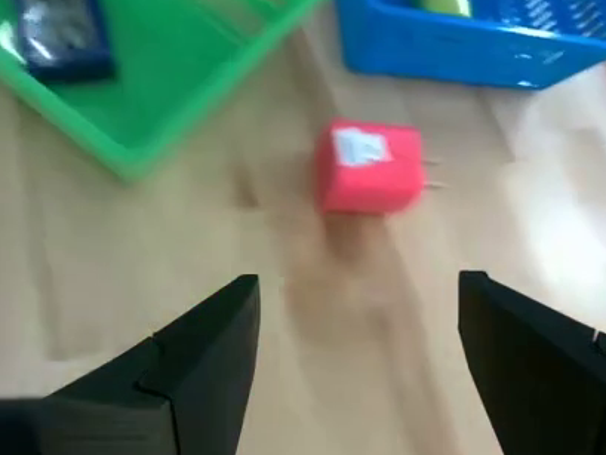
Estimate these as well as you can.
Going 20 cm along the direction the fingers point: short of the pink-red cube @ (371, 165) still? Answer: Nope
